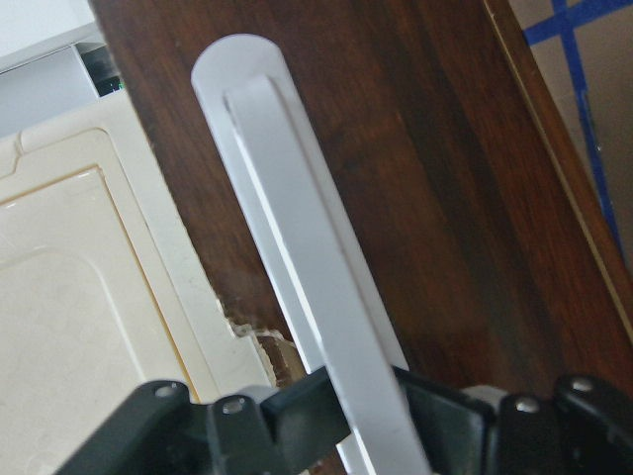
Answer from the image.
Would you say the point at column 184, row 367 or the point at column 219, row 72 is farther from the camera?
point at column 184, row 367
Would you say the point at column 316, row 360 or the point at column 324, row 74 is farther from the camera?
point at column 324, row 74
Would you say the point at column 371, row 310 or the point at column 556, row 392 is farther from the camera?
point at column 371, row 310
